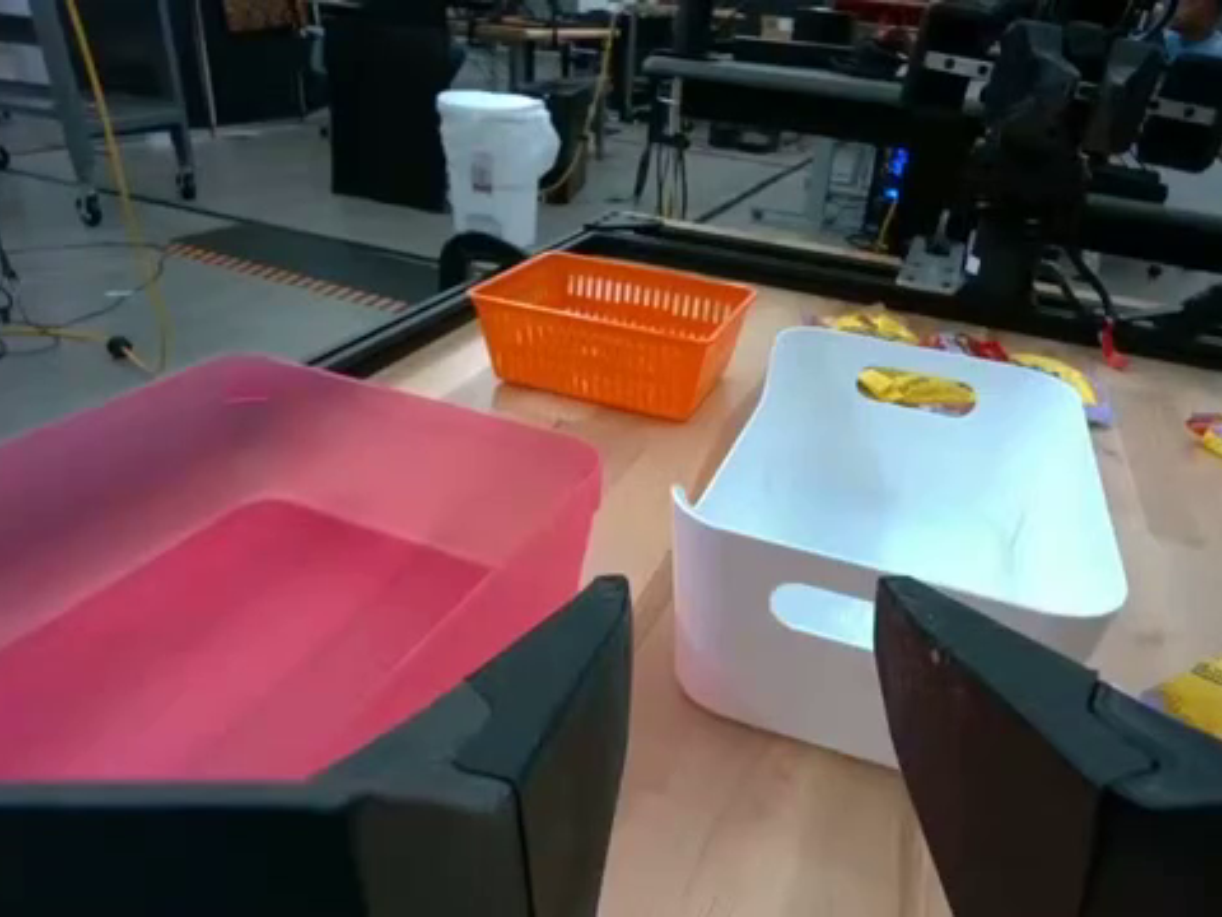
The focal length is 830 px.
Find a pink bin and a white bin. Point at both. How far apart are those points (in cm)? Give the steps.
Pink bin: at (184, 589), depth ≈ 32.1 cm
White bin: at (502, 143), depth ≈ 353.9 cm
Gap across the image ≈ 154.6 cm
Depth gap = 353.9 - 32.1 = 321.8 cm
Straight-line distance = sqrt(gap across the image^2 + depth gap^2) = sqrt(154.6^2 + 321.8^2) = 357.0 cm
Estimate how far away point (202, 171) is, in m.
4.415
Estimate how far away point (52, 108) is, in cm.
353.3
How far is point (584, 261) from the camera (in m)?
0.566
